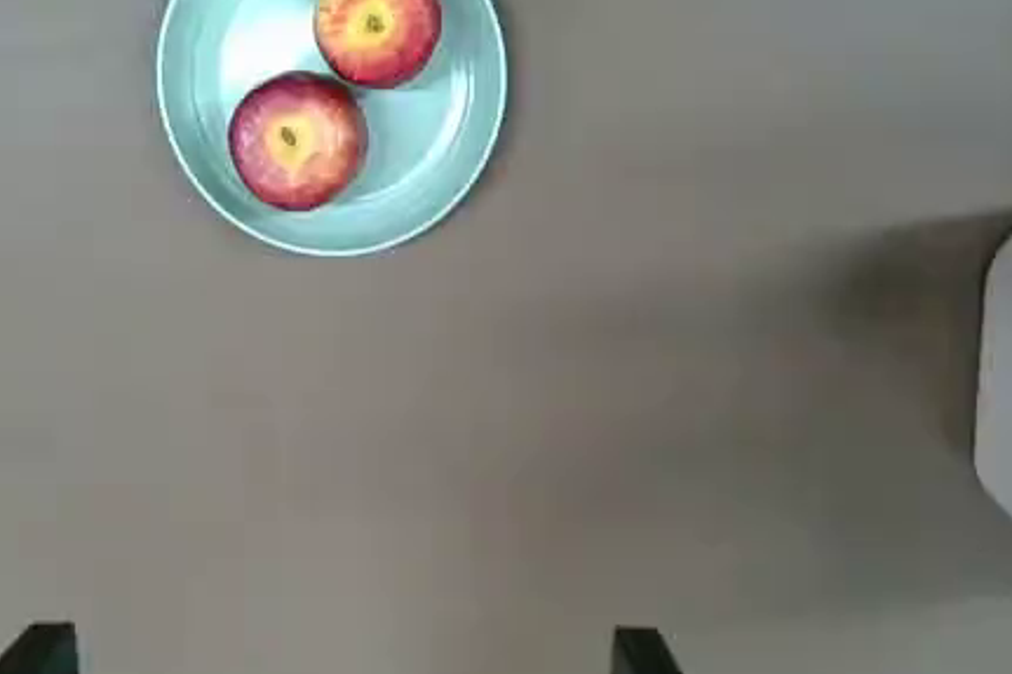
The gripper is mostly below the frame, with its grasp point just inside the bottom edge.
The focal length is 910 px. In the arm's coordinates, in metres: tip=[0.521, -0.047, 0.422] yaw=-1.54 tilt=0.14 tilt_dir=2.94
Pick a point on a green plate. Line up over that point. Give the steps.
Green plate: at (235, 29)
Where the gripper would land: (417, 252)
Offset right in the image ≈ -0.104 m
Offset up in the image ≈ 0.132 m
Image right, in the arm's axes = (cos(yaw), sin(yaw)) = (cos(-1.54), sin(-1.54)) = (0.031, -1.000)
Image up, in the arm's axes = (-sin(yaw), cos(yaw)) = (1.000, 0.031)
Move = offset right × image right + offset up × image up = -0.104 × (0.031, -1.000) + 0.132 × (1.000, 0.031) = (0.129, 0.108) m
Target = tip + move = (0.521, -0.047) + (0.129, 0.108) = (0.650, 0.061) m
Length of the move = √(0.129² + 0.108²) = 0.168 m
Lined up to begin with (within 0.02 m)? 0.168 ≥ 0.02, so no
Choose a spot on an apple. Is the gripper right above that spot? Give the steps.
Apple: at (376, 5)
Where the gripper would land: (417, 252)
Offset right in the image ≈ -0.018 m
Offset up in the image ≈ 0.138 m
Image right, in the arm's axes = (cos(yaw), sin(yaw)) = (cos(-1.54), sin(-1.54)) = (0.031, -1.000)
Image up, in the arm's axes = (-sin(yaw), cos(yaw)) = (1.000, 0.031)
Move = offset right × image right + offset up × image up = -0.018 × (0.031, -1.000) + 0.138 × (1.000, 0.031) = (0.137, 0.022) m
Target = tip + move = (0.521, -0.047) + (0.137, 0.022) = (0.658, -0.025) m
Length of the move = √(0.137² + 0.022²) = 0.139 m
Lined up (within 0.02 m)? 0.139 ≥ 0.02, so no
